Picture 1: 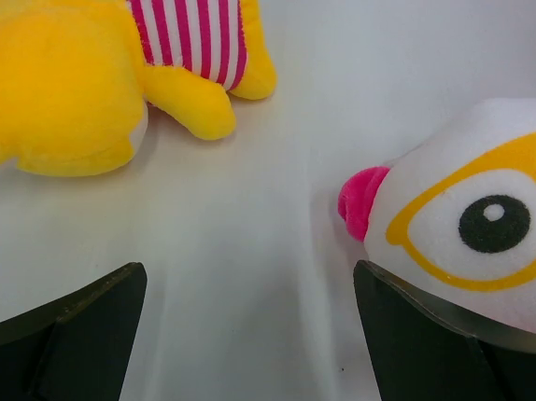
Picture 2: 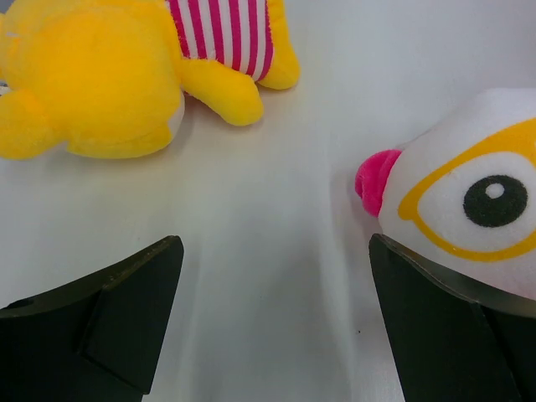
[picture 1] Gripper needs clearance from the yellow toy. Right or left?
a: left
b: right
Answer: b: right
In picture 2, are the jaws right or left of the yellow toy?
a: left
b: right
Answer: b: right
